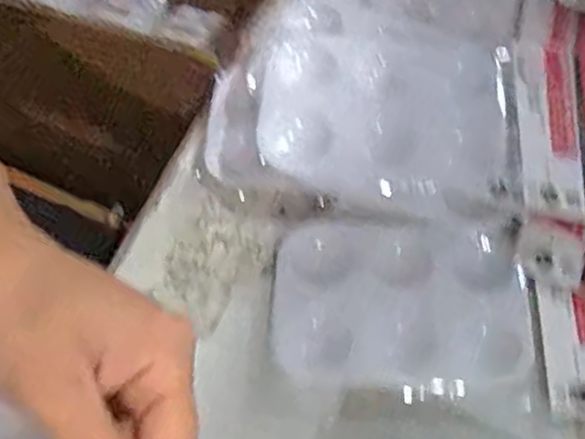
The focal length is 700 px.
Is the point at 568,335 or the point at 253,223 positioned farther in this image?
the point at 253,223

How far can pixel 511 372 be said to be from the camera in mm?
326

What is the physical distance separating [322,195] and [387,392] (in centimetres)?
10.8

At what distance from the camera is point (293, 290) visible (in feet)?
1.147

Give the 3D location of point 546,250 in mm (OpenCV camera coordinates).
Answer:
(126, 16, 342)

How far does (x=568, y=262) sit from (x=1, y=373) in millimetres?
257

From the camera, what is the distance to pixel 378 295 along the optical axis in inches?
13.35

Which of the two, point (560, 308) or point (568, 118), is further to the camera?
point (568, 118)

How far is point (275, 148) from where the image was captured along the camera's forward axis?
0.352m

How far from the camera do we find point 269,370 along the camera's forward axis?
0.332 m

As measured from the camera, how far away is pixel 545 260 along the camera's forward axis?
342mm

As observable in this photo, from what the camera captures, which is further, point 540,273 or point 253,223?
point 253,223

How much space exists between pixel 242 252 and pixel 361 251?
0.208 feet

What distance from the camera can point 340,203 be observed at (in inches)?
14.41

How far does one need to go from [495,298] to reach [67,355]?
20.6 cm

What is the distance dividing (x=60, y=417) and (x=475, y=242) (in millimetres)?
215

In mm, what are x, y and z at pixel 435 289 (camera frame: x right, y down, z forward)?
(70, 34, 342)

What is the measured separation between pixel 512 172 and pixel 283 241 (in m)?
0.123

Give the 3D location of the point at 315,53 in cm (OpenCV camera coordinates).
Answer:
(1.2, -9.0, 38.0)

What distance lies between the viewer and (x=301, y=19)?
0.403 metres

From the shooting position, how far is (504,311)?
1.099ft
